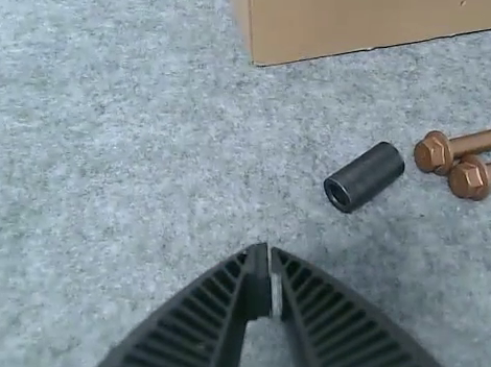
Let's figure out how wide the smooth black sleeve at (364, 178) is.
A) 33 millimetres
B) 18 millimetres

B) 18 millimetres

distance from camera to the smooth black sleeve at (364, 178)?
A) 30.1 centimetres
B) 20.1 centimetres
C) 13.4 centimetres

B) 20.1 centimetres

